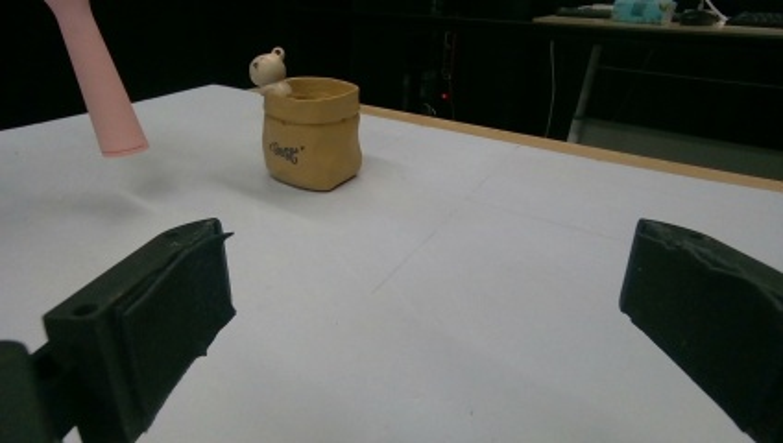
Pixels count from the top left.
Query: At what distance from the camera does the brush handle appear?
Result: about 27 cm
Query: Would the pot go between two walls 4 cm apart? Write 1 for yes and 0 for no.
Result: 0
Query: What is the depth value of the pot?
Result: about 30 cm
